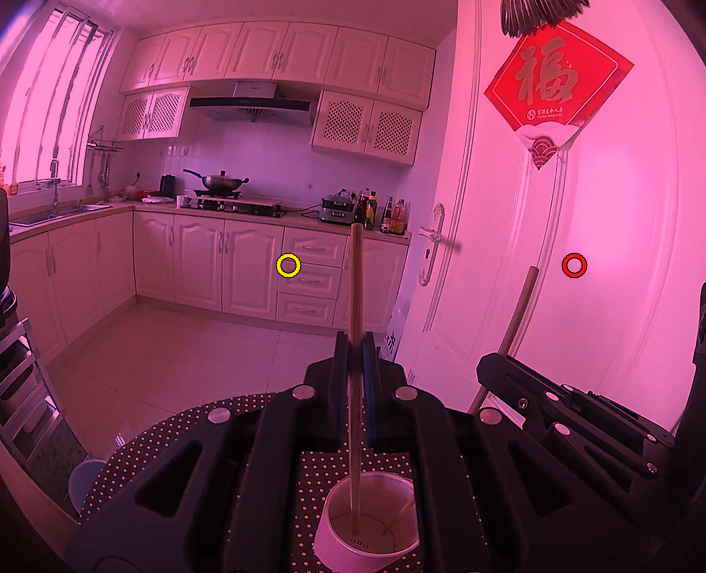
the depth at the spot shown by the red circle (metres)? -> The z-distance from the camera to the spot shown by the red circle is 0.35 meters.
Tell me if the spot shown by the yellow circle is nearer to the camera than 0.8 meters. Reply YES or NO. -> NO
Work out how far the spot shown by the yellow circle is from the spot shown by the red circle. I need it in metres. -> In the real scene, the spot shown by the yellow circle and the spot shown by the red circle are separated by 1.58 meters, point to point.
